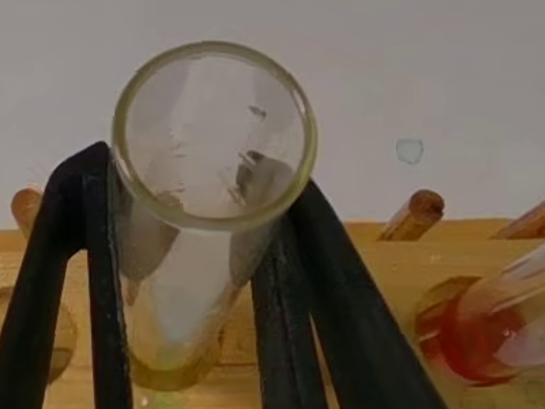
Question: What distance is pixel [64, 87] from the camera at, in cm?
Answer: Depth: 28.7cm.

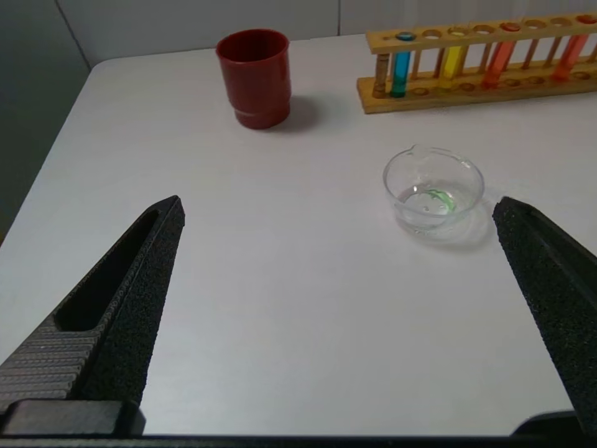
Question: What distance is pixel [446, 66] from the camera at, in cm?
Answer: Depth: 47.7cm.

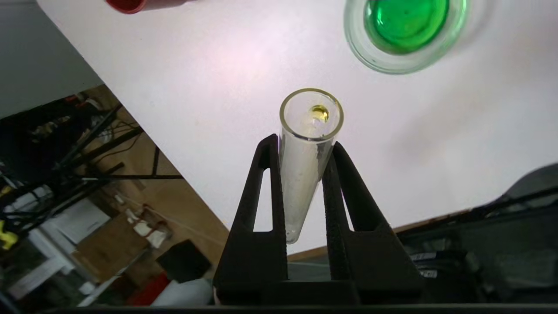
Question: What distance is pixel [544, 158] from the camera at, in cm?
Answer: Depth: 25.4cm.

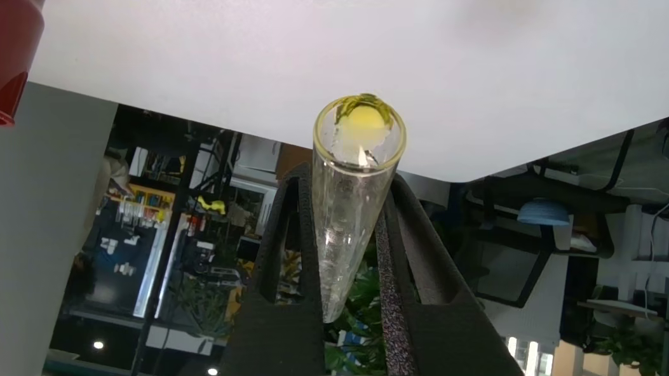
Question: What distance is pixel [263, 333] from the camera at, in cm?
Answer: Depth: 7.6cm.

